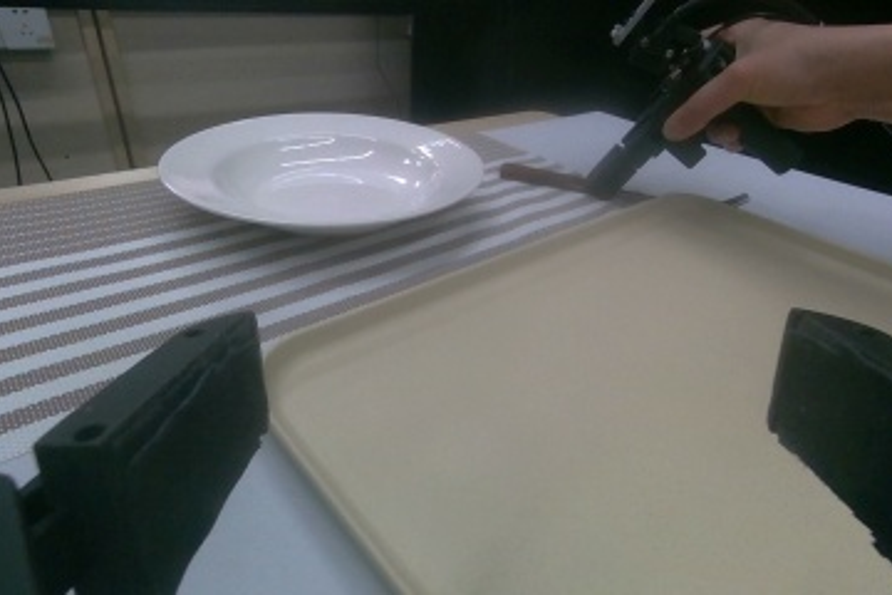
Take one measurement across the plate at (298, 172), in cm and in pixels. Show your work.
Physical size ~ 20.4 cm
Opposite edges: (159, 173), (481, 173)
Size in pixels = 481 - 159 = 322 px
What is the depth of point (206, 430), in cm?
7.2
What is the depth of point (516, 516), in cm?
18.4
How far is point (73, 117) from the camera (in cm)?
122.6
